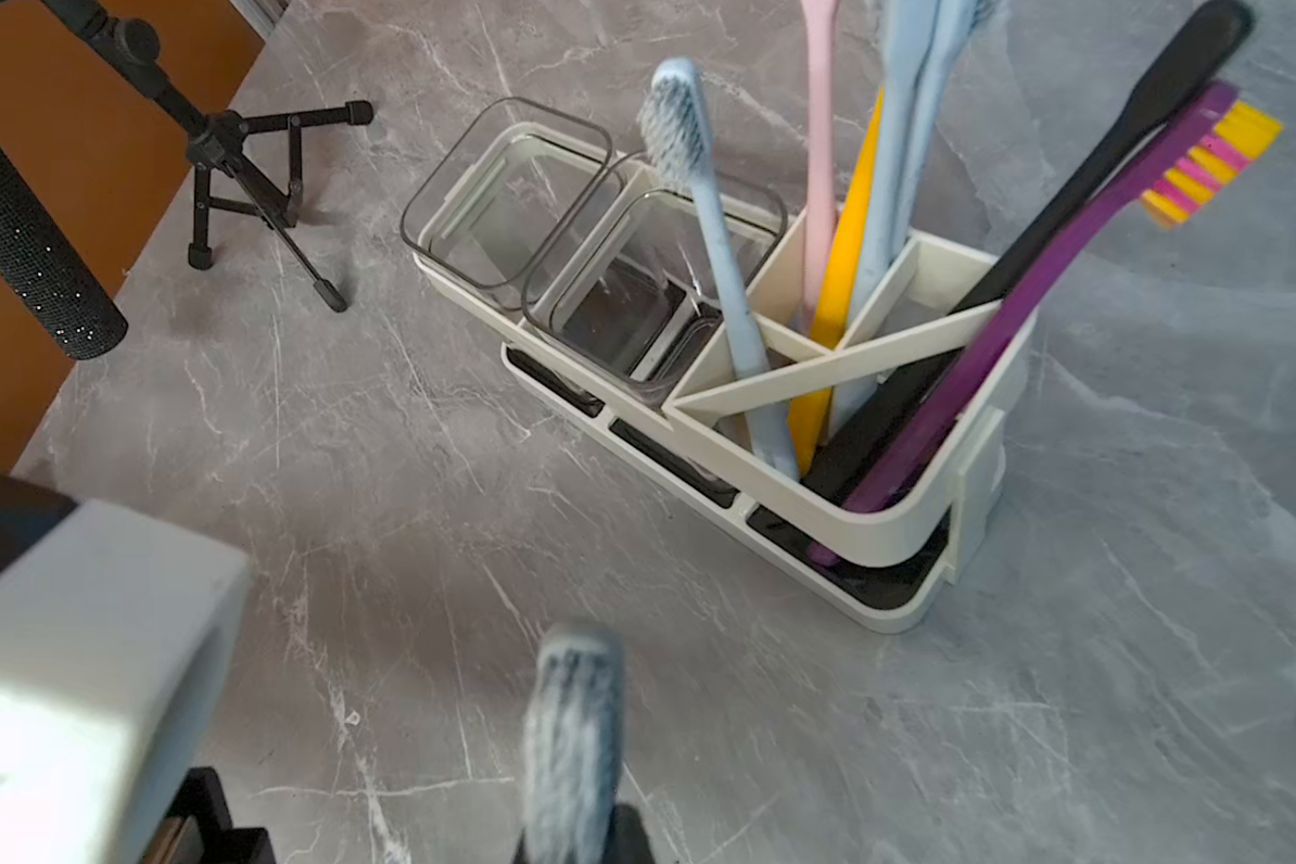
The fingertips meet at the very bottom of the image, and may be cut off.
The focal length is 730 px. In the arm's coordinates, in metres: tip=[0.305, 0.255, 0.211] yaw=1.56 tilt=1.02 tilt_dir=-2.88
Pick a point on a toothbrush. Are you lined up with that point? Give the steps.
Toothbrush: at (674, 112)
Spot straight below the gripper: (815, 857)
Error right in the image: about 0.018 m (as if seen from straight overhead; perspective puts the point's pixel left of the landing spot)
Error up in the image: about 0.126 m
Image right, in the arm's axes = (cos(yaw), sin(yaw)) = (cos(1.56), sin(1.56)) = (0.011, 1.000)
Image up, in the arm's axes = (-sin(yaw), cos(yaw)) = (-1.000, 0.011)
Move = error right * image right + error up * image up = 0.018 * (0.011, 1.000) + 0.126 * (-1.000, 0.011) = (-0.126, 0.019) m
Target = tip + move = (0.305, 0.255) + (-0.126, 0.019) = (0.179, 0.274) m
Length of the move = sqrt((-0.126)^2 + 0.019^2) = 0.127 m
Lined up (within 0.02 m)? 0.127 >= 0.02, so no
